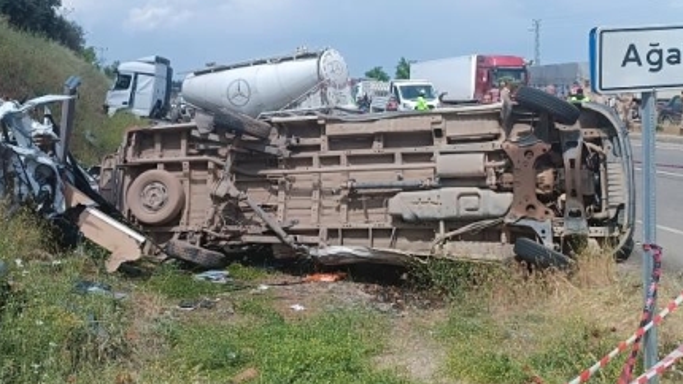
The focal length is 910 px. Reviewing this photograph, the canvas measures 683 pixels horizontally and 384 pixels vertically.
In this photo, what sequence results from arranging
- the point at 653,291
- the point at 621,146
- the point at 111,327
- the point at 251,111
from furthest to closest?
the point at 251,111 → the point at 621,146 → the point at 111,327 → the point at 653,291

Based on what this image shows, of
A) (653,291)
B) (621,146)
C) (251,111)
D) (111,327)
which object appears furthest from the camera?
(251,111)

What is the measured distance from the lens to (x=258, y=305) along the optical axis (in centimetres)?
797

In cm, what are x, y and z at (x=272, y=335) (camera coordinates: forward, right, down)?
(677, -51, 105)

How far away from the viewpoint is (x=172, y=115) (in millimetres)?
27107

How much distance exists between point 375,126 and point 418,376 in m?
3.77

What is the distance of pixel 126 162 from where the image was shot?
10.3 m

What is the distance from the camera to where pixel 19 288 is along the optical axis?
611 centimetres

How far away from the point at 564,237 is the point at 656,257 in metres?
3.63

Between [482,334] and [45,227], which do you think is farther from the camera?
[45,227]

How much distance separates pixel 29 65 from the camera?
20658mm

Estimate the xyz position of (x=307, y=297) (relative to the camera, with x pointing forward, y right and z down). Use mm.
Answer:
(8538, -318, 978)

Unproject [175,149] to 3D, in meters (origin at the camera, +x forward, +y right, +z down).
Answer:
(10.15, -1.85, -0.47)

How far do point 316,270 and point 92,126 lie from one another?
1411 cm

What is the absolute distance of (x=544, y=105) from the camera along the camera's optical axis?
27.5 feet

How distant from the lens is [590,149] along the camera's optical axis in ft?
28.0

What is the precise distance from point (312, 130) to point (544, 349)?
4.38 meters

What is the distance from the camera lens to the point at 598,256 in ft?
25.9

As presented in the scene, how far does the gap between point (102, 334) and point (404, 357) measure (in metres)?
2.08

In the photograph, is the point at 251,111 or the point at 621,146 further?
the point at 251,111

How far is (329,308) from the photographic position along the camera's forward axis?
7939 millimetres

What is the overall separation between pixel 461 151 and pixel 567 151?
1.01 meters

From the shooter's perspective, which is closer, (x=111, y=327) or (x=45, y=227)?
(x=111, y=327)
